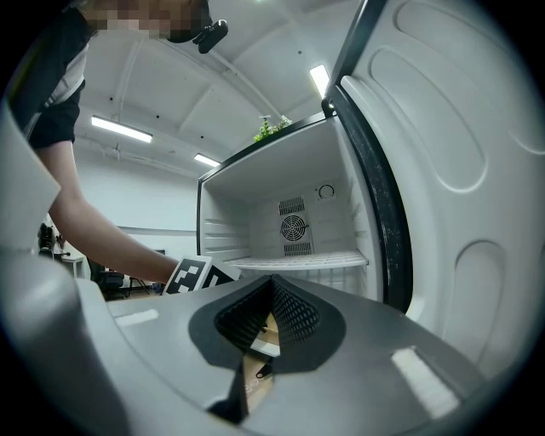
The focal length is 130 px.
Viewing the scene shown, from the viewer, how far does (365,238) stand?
16.6 centimetres

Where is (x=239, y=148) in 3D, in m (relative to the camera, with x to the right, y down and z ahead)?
(-0.873, -1.743, 3.083)

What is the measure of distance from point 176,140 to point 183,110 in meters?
0.645

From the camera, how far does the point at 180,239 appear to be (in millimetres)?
2939

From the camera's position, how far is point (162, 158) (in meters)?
2.467

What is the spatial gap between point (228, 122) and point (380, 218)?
3.091 metres

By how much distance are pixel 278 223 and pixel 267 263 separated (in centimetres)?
16.2

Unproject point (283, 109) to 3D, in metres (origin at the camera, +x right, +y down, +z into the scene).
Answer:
(0.221, -2.173, 2.198)

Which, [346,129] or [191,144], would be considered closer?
[346,129]

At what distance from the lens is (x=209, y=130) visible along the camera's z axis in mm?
2352

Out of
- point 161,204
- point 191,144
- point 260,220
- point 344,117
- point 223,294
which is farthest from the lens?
point 161,204

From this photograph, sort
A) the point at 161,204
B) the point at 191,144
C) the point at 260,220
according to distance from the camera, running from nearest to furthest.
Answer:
the point at 260,220
the point at 191,144
the point at 161,204

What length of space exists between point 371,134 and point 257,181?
0.986ft

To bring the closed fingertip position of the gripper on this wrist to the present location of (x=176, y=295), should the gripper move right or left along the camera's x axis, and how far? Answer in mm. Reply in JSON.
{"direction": "left", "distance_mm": 52}

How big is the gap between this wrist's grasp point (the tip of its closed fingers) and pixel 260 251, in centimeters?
35.2

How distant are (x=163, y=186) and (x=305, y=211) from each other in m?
3.876

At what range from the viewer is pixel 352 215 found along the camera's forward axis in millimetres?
250

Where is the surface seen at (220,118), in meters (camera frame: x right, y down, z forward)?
(-1.076, -1.961, 2.143)

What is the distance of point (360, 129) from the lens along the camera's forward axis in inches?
3.98

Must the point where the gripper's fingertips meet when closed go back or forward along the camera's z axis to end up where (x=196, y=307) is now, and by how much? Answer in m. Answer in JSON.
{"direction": "back", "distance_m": 0.053}

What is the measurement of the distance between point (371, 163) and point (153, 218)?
151.62 inches

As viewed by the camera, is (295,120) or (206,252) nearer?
(206,252)

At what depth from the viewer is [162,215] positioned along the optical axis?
2659mm

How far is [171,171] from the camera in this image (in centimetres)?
293.9

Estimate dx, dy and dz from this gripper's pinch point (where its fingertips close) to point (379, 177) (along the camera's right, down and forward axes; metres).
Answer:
(0.101, -0.087, -0.013)

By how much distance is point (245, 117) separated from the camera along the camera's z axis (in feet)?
7.333

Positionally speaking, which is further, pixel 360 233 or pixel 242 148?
pixel 242 148
